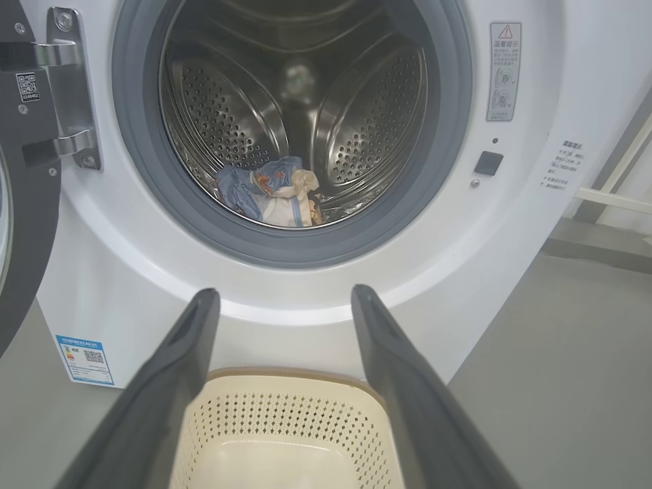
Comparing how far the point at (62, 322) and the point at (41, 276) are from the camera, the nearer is the point at (41, 276).
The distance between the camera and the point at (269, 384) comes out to forty-six centimetres.
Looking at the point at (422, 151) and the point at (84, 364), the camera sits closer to the point at (422, 151).
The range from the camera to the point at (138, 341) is forty-two centimetres.
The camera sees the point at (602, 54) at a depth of twenty-seven centimetres.
